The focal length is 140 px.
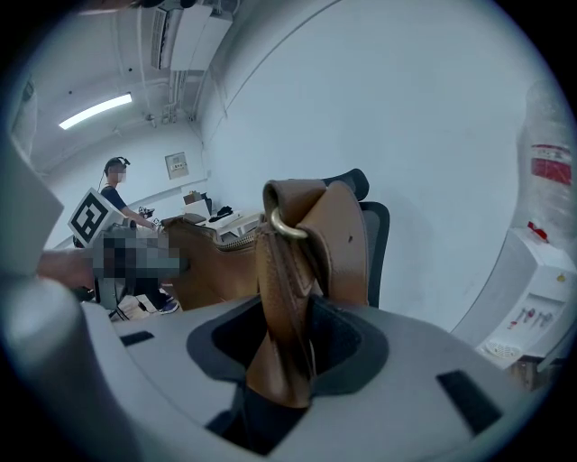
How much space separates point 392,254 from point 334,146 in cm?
66.2

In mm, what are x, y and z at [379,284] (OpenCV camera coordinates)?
(337, 207, 432)

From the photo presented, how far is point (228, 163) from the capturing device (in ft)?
5.70

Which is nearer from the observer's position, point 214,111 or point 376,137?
point 376,137

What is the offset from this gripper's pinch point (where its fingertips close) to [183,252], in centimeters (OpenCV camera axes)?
(-14.7, -2.0, 6.1)

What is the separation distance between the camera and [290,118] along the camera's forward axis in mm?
769

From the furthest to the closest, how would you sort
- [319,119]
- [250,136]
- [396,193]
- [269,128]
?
[250,136]
[269,128]
[319,119]
[396,193]

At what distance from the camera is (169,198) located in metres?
2.37

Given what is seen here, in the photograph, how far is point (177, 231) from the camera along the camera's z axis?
0.17 metres

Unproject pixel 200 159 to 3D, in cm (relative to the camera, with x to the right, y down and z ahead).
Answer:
(-206.1, -164.0, 263.9)

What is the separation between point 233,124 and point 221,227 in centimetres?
123.3

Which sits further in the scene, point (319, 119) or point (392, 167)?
point (319, 119)

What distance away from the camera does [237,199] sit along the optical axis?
1928mm

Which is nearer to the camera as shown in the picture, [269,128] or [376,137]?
[376,137]

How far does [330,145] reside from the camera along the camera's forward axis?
66.7 cm

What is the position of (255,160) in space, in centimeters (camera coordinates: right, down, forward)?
(-32.8, -68.4, 123.6)

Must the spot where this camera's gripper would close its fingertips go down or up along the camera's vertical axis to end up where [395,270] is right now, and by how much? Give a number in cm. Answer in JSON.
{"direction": "down", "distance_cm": 17.8}

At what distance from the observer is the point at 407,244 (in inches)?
21.60

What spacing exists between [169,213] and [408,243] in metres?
3.77

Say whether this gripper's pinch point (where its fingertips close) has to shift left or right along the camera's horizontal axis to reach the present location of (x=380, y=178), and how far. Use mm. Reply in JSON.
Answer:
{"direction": "right", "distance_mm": 443}

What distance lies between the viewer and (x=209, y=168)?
2520mm

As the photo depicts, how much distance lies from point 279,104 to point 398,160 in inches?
34.57

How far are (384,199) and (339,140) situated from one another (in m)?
0.39

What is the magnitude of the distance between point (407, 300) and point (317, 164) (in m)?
1.01

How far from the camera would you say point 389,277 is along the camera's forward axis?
0.67 m

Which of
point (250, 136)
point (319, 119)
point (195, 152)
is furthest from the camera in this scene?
point (195, 152)

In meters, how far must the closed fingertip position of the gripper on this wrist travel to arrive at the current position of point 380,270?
0.50
